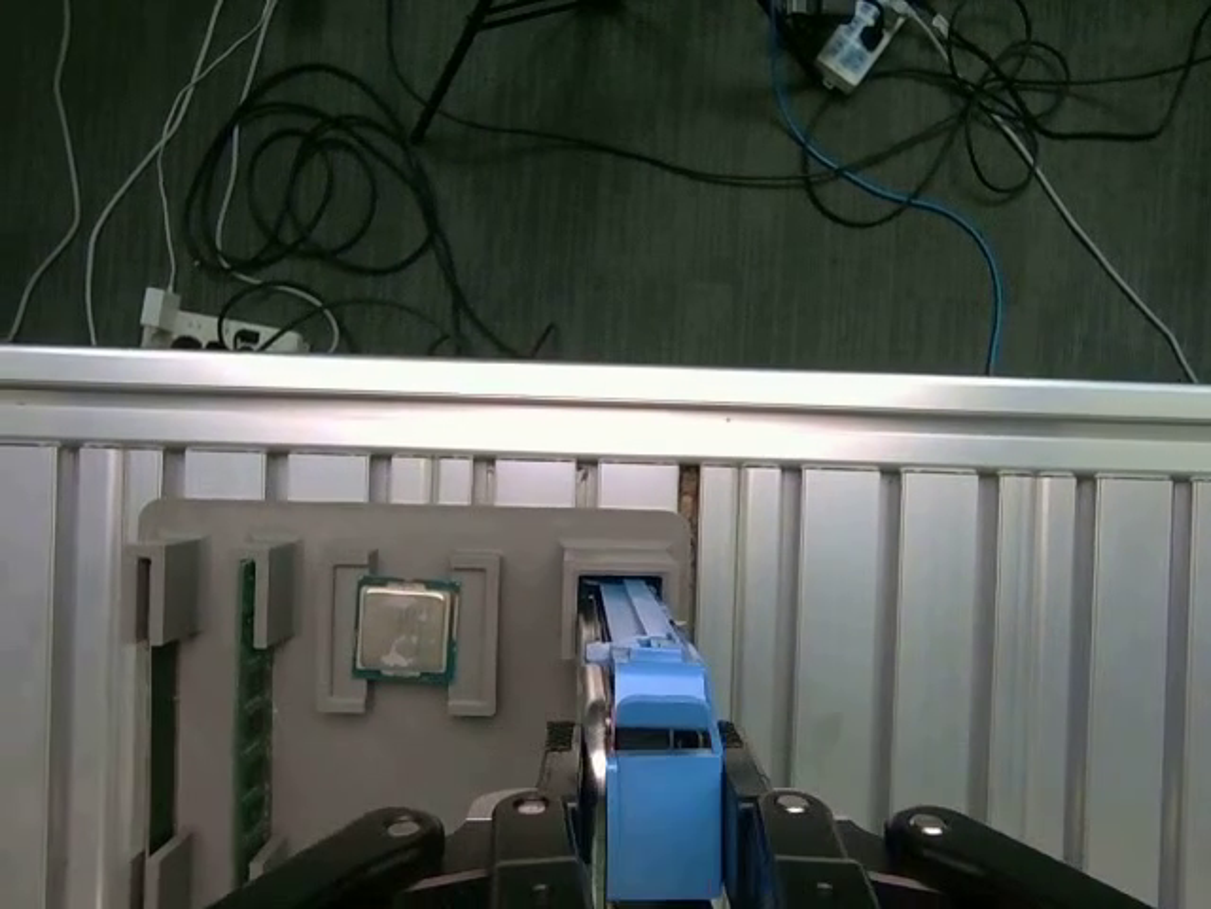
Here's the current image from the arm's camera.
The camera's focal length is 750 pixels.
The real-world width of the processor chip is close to 3.5cm.
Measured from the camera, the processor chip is 26.9cm away.
